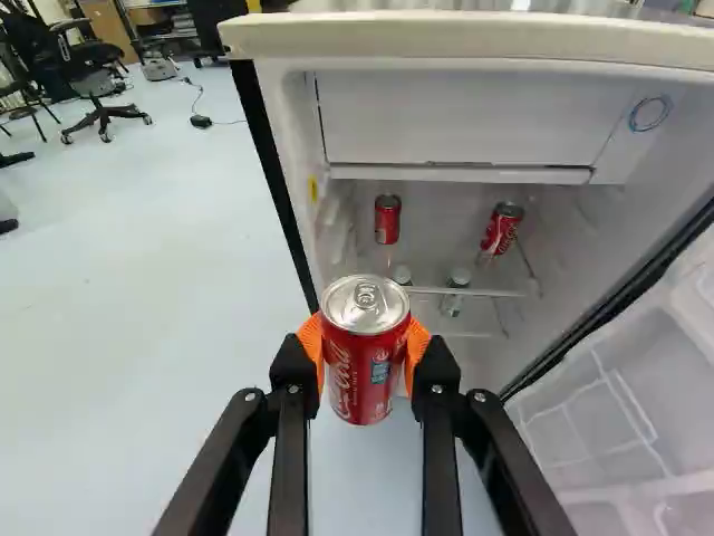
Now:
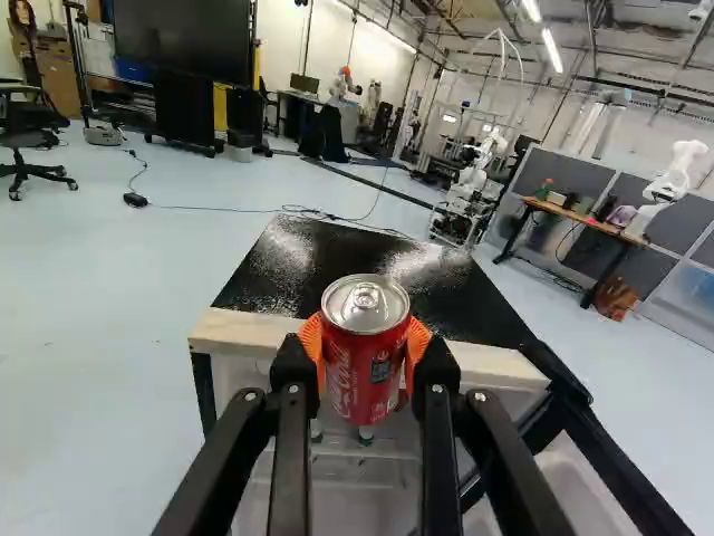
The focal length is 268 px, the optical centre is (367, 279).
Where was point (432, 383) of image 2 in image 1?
on the gripper
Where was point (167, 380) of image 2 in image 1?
[263, 266]
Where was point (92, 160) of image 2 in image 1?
[156, 95]
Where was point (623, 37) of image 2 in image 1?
out of view
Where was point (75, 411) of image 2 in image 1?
[197, 293]
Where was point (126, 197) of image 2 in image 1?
[192, 120]
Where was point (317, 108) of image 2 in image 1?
out of view
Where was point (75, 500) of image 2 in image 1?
[209, 355]
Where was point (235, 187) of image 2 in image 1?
hidden
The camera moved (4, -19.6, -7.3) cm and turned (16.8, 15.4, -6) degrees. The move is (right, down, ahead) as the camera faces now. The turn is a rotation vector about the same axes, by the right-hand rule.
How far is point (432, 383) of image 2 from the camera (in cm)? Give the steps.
In image 1: it moves with the camera, so can't triangulate
Depth by eye ≈ 13.6 cm
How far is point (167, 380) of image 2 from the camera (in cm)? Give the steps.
In image 1: (263, 266)
Lens distortion: small
Corrected for the turn = (263, 266) rotated by (-16.8, -15.4, 6) degrees = (161, 333)
Parallax in y = 333 - 380 = -47 px
Pixels from centre = 333 - 279 = 54 px
Depth = (focal length * move down - pixels from centre * move ahead) / parallax = (268 * (-19.6) - 54 * (-7.3)) / (-47) = (-5252.8 - (-394.2)) / (-47) = -4858.6 / (-47) = 103.4 cm
